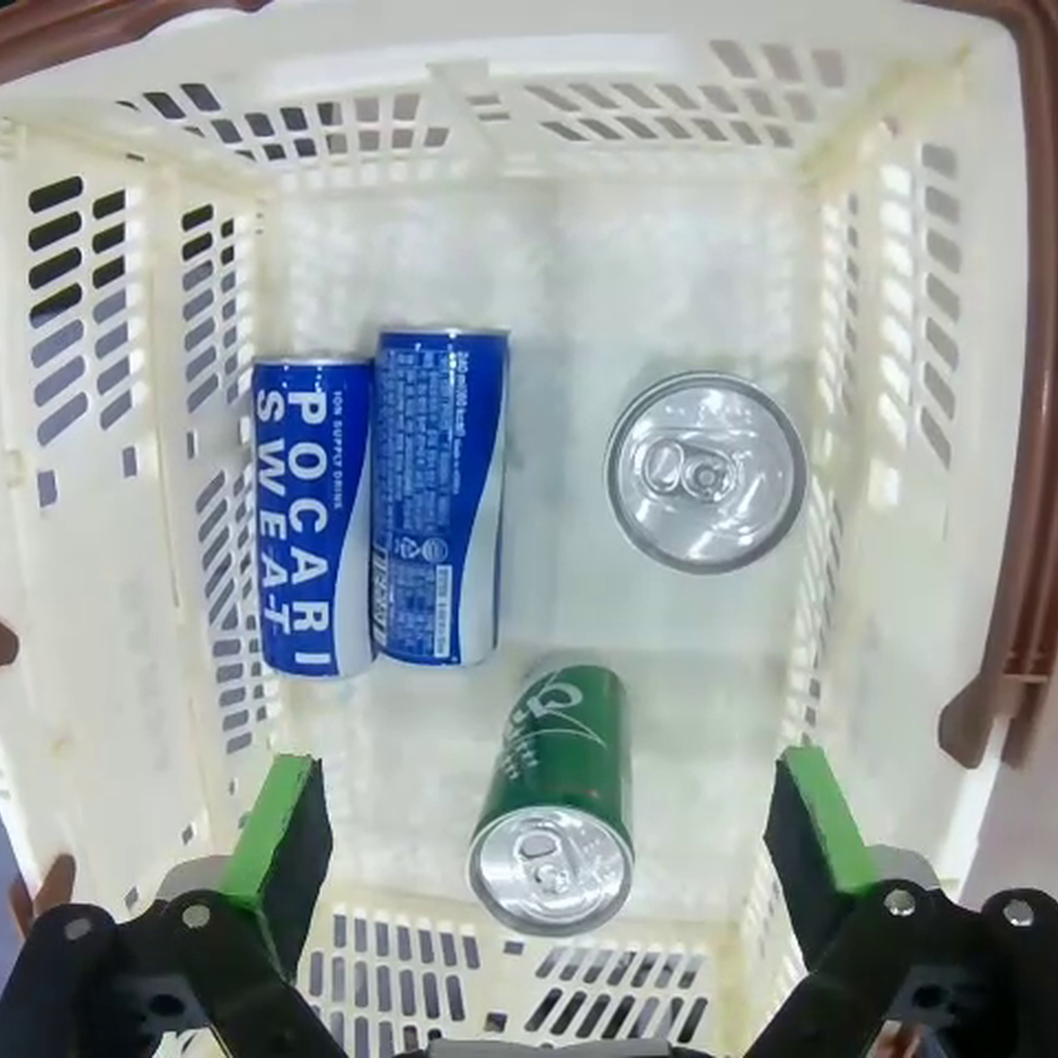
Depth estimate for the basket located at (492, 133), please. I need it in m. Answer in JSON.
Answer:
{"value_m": 0.240}
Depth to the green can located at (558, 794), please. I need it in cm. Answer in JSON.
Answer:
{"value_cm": 24.2}
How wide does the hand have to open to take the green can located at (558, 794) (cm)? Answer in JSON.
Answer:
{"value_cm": 4.7}
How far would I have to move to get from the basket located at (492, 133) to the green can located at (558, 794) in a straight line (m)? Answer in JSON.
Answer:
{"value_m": 0.215}
